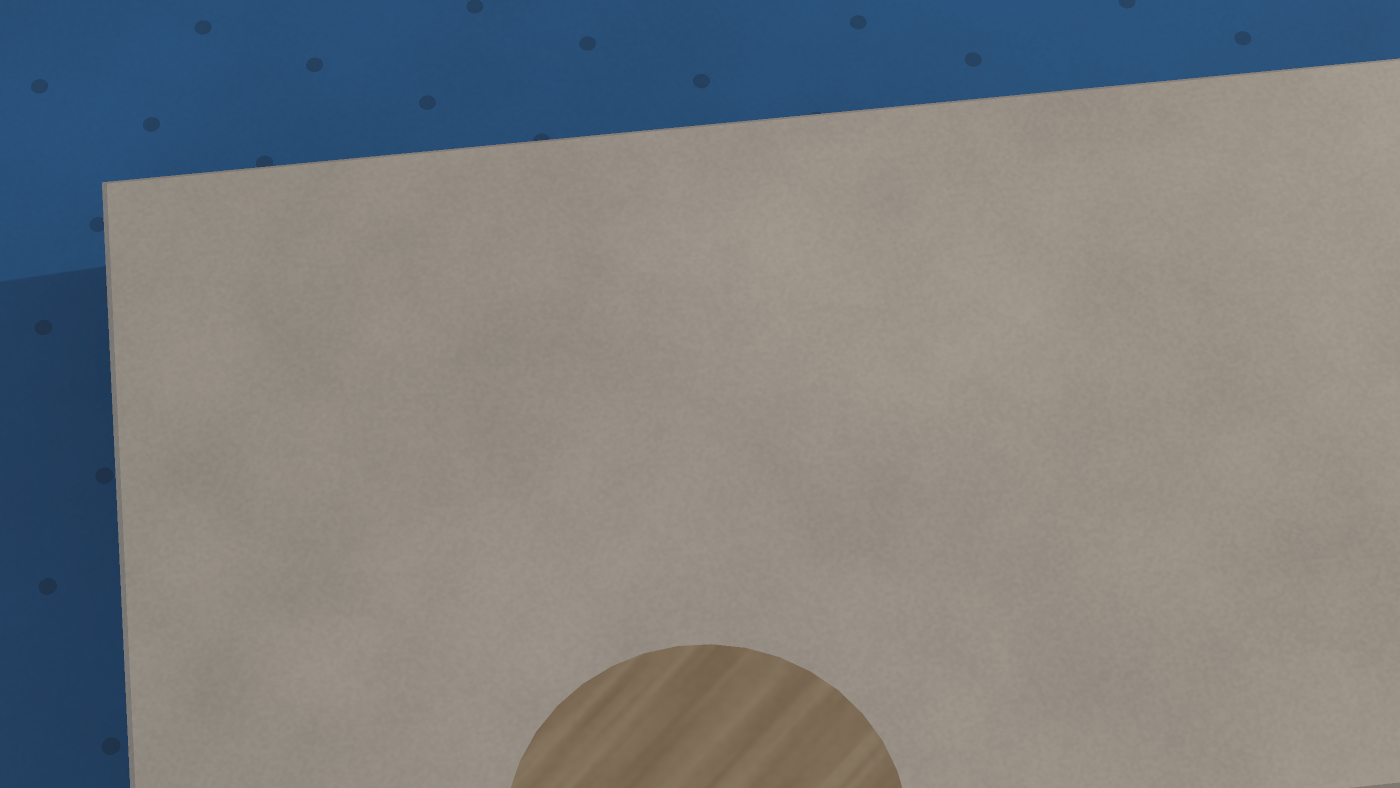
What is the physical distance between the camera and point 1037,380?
1.689 feet

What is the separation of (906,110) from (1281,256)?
0.060 metres

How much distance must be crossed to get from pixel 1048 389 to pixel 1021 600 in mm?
33

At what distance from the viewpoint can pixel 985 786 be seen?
48.6cm

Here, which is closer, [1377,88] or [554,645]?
[554,645]

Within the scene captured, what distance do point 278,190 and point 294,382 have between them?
3.2 centimetres

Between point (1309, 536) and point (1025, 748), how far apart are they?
5.2 centimetres

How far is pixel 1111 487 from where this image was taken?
50.7cm

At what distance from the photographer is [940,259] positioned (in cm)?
52.4

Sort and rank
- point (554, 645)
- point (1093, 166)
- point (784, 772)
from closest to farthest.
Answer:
point (784, 772) < point (554, 645) < point (1093, 166)

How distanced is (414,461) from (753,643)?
2.18 inches

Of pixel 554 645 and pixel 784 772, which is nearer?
pixel 784 772

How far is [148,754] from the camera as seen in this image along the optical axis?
48.7 centimetres

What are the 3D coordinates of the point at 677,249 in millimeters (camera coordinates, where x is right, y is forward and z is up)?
(-3, 524, 21)

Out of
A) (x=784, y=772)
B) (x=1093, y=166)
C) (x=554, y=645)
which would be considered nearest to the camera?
(x=784, y=772)

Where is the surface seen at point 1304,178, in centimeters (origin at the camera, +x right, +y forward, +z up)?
(8.9, 53.0, 3.2)

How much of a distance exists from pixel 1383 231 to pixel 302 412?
16.0cm

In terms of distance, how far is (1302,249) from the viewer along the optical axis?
1.722ft

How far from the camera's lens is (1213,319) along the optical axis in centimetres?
51.9

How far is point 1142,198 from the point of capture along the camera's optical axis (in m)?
0.529

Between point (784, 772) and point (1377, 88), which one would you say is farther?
point (1377, 88)

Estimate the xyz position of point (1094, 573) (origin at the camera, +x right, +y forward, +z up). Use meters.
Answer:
(0.055, 0.501, -0.025)

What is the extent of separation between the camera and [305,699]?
1.611 ft
